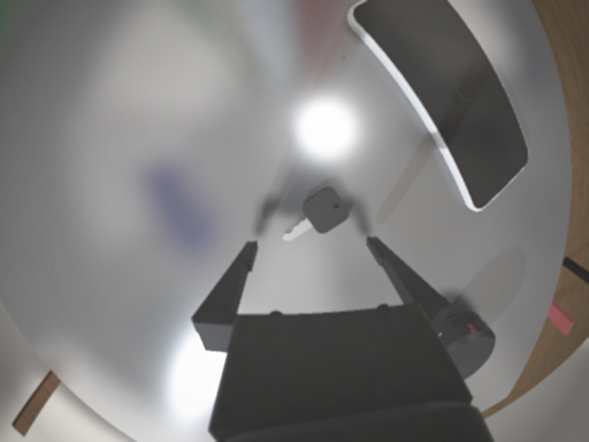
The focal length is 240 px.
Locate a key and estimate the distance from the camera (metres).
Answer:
(320,213), 0.141 metres

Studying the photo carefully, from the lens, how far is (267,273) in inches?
6.32

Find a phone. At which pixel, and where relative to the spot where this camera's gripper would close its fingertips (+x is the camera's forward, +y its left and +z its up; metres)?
(449,90), offset (-0.036, -0.081, 0.091)

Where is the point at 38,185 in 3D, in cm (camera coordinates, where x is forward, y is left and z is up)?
(14.3, 26.1, 3.6)

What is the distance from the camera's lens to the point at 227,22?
105mm

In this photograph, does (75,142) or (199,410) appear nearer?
(75,142)

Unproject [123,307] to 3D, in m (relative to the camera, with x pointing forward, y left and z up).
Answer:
(0.183, 0.167, -0.085)

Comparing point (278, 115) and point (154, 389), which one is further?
point (154, 389)

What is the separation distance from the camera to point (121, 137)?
0.426 ft

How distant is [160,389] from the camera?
237 millimetres

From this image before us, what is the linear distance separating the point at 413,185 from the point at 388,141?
0.033m

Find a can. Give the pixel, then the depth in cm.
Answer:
(467, 341), 14.1 cm

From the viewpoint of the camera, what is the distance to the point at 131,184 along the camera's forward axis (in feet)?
0.464

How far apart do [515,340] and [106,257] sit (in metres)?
0.480

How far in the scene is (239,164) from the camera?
0.136 m

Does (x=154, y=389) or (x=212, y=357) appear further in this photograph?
(x=154, y=389)

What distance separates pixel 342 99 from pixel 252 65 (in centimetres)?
5.5

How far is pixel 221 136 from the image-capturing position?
13.0cm

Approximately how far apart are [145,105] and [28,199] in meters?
0.210

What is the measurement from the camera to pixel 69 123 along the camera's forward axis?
124mm
